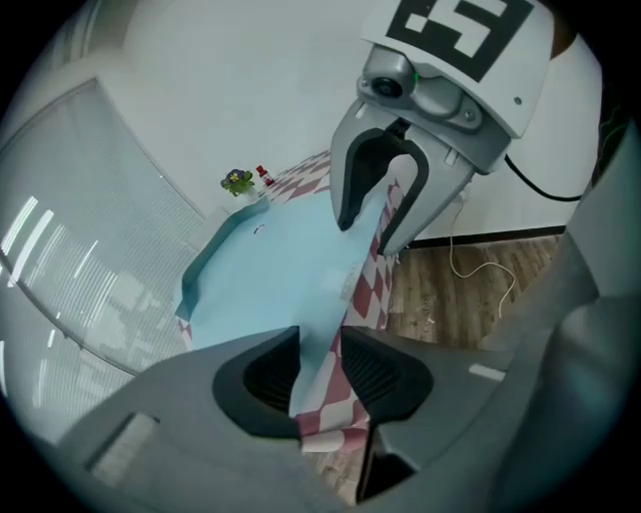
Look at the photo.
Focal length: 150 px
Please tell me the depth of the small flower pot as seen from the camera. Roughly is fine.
Approx. 47 centimetres
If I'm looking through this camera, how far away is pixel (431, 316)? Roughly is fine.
Approx. 63 centimetres
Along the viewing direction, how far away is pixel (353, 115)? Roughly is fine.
Approx. 9 centimetres
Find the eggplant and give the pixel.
Can't see any eggplant
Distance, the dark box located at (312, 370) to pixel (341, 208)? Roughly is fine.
No dark box in view
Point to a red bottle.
(263, 176)
